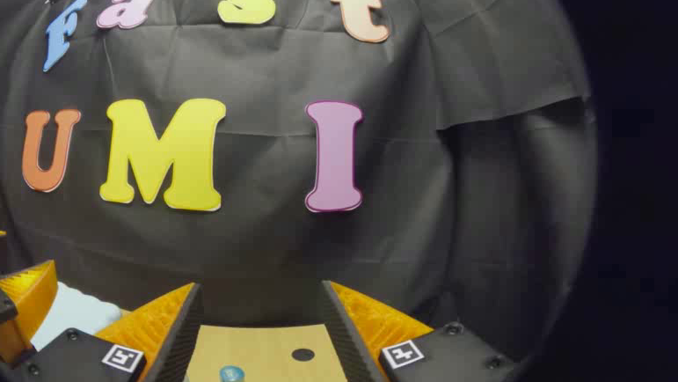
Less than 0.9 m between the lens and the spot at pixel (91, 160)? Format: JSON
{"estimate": true}
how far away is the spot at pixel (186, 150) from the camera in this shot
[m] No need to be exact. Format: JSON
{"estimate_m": 0.58}
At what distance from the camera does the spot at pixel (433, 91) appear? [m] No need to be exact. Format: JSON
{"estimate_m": 0.88}
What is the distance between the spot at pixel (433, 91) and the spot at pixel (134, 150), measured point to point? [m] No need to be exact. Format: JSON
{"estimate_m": 0.94}
